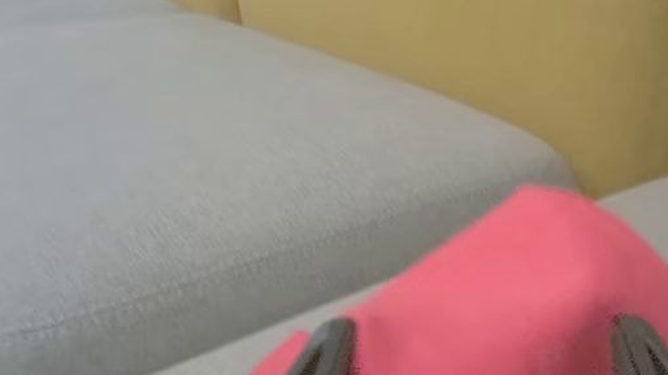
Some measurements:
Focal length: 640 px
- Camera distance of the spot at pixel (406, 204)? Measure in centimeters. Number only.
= 53.3
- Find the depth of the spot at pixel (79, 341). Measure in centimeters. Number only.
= 42.9
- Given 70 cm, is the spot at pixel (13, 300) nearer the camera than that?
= Yes.
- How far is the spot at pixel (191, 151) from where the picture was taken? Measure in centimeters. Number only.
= 59.9
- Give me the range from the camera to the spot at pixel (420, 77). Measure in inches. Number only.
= 36.0
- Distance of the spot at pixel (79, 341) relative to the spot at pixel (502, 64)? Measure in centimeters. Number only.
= 53.9
